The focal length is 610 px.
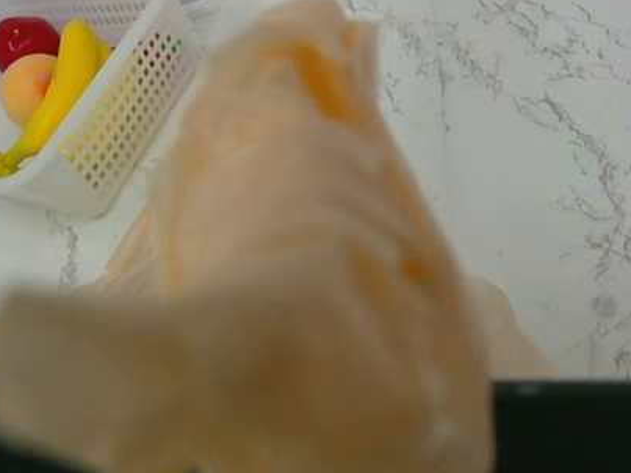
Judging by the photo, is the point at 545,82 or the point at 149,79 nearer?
the point at 545,82

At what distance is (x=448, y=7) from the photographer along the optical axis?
1.694 ft

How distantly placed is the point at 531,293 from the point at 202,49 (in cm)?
42.6

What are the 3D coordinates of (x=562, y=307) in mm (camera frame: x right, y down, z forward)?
(141, 40, 349)

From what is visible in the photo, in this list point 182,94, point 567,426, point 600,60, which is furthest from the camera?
point 182,94

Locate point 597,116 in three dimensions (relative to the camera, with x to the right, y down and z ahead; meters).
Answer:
(0.191, -0.081, 0.403)

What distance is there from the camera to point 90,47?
1.860 feet

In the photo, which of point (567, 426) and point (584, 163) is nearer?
point (567, 426)

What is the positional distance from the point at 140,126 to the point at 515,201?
0.335m

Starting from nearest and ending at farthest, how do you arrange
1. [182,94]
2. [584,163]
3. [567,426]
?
[567,426] → [584,163] → [182,94]

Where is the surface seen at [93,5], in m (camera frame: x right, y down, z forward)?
(-0.234, -0.243, 0.629)

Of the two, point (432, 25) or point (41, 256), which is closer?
point (432, 25)

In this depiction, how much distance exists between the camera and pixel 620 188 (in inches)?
14.60

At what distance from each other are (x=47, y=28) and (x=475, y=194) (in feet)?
1.658

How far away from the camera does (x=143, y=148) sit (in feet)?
1.839

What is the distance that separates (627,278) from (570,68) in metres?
0.172

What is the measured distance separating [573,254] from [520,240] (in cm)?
3.3

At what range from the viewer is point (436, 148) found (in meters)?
0.442

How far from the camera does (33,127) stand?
0.531 metres

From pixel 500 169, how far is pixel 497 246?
0.059 meters

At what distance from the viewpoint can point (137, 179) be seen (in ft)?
1.811

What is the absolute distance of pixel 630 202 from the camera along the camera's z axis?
14.33 inches

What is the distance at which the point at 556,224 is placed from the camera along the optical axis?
1.232 feet
